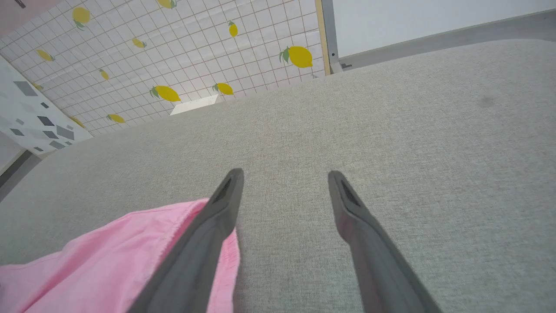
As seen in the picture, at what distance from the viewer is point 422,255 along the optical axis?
143 millimetres

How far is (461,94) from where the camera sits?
232 mm

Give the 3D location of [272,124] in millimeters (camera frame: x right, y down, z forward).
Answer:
(-8, -41, 285)

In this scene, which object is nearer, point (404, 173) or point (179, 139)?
point (404, 173)

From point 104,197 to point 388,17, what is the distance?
105.7cm

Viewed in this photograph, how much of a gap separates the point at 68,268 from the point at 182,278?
235 mm

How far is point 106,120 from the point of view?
1.028 meters

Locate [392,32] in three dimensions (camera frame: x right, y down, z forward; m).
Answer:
(0.467, -0.506, 0.874)

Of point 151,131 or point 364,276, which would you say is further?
point 151,131

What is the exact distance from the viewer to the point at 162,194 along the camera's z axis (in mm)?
252

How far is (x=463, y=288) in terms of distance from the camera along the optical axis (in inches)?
4.98

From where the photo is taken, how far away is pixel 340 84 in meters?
0.314

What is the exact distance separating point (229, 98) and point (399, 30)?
0.758 metres

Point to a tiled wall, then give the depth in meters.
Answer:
[173,52], 0.783 meters

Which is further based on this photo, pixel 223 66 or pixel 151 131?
pixel 223 66

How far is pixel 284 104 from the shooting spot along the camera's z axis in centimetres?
31.6

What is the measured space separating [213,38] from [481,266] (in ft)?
2.812

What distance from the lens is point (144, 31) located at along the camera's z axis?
733mm
